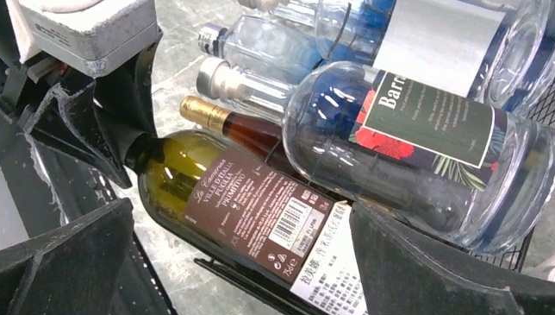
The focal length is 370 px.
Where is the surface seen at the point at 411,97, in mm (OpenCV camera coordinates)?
(81, -37, 234)

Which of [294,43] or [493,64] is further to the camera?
[294,43]

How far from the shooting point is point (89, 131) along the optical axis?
0.734ft

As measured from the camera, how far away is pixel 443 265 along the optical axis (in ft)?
0.280

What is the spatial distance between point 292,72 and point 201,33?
119mm

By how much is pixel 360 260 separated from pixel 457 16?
251 mm

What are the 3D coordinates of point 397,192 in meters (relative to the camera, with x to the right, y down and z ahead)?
(0.074, 0.022, 0.238)

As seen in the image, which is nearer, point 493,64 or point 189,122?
point 493,64

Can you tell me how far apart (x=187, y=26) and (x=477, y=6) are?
35.9cm

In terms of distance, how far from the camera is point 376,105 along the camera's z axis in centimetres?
23.2

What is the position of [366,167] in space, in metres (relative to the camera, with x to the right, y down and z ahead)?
(0.056, 0.007, 0.240)

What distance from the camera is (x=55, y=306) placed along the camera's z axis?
0.089 metres

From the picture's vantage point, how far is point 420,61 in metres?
0.323

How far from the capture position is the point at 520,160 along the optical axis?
217 mm

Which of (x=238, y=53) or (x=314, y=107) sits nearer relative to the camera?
(x=314, y=107)

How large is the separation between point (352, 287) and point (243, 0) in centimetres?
24.8

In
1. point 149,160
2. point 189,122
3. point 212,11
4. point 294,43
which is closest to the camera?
point 149,160

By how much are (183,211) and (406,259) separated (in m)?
0.164

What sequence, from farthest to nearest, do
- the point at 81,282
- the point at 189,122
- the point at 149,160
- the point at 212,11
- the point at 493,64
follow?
1. the point at 212,11
2. the point at 189,122
3. the point at 493,64
4. the point at 149,160
5. the point at 81,282

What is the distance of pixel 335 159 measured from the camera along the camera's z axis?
25.0 centimetres

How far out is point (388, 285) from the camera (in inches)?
4.24

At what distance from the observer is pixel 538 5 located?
0.841ft

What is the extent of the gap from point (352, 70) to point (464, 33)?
4.41 inches
